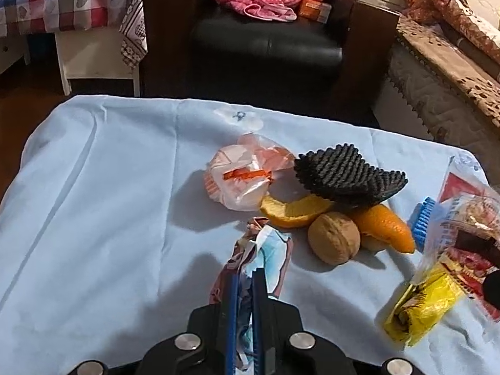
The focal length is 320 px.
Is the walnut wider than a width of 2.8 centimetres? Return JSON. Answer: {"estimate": true}
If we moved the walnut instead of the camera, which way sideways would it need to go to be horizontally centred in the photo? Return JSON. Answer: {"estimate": "left"}
